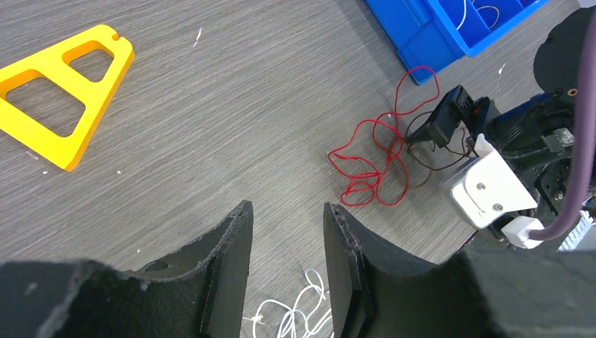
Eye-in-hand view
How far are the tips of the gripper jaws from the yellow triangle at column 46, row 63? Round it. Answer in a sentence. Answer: The distance from the fingertips to the yellow triangle at column 46, row 63 is 26 cm.
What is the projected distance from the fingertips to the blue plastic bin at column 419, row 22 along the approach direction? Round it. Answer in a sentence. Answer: For the fingertips to be even with the blue plastic bin at column 419, row 22, the arm must advance 27 cm.
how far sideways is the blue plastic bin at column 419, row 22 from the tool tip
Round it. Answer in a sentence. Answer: The left-right offset of the blue plastic bin at column 419, row 22 with respect to the end effector is 14 cm to the right.
